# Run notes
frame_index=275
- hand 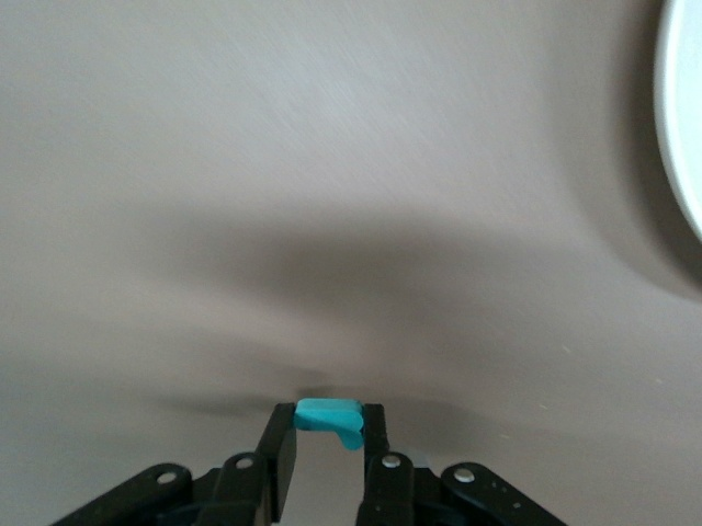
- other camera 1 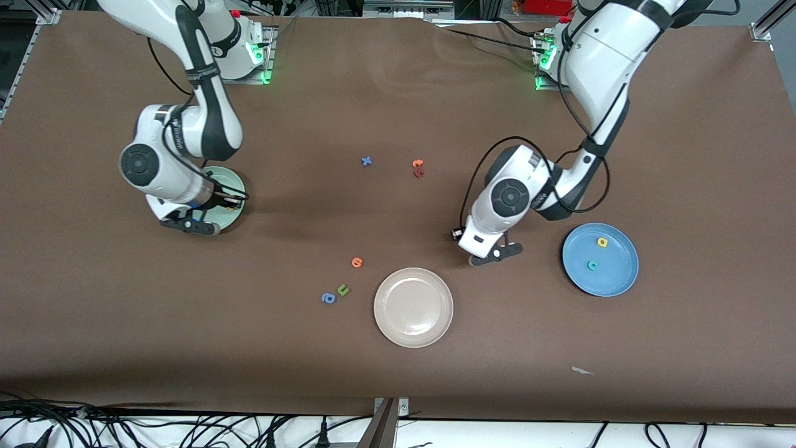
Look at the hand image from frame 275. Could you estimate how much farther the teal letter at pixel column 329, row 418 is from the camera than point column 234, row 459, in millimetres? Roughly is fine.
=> ~31 mm
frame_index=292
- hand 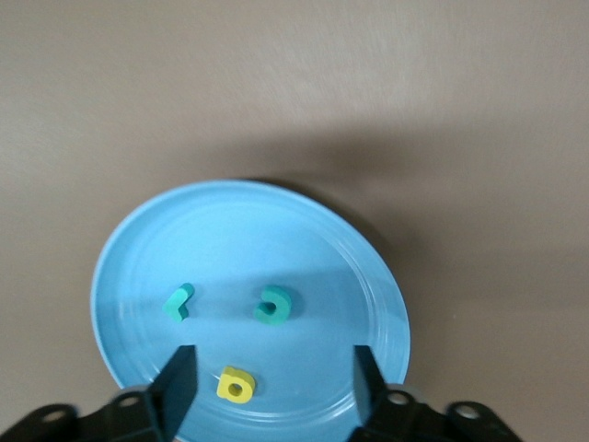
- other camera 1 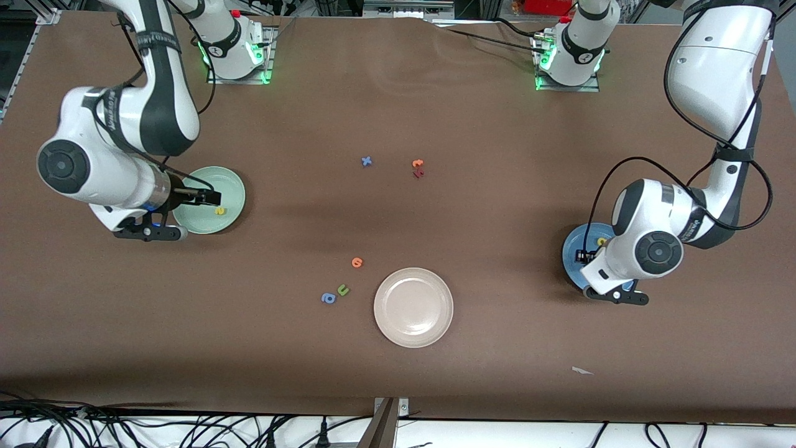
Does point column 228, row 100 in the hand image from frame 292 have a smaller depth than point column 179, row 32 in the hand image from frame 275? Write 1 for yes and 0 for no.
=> 0
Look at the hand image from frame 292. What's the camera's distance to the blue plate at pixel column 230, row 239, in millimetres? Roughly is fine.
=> ~214 mm
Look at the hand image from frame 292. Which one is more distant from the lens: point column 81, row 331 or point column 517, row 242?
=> point column 81, row 331
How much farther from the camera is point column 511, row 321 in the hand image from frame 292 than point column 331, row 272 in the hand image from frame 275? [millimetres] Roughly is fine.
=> 42 mm
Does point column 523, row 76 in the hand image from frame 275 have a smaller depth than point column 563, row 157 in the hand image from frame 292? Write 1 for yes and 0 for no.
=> 1
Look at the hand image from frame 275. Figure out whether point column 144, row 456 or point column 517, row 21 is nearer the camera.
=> point column 517, row 21
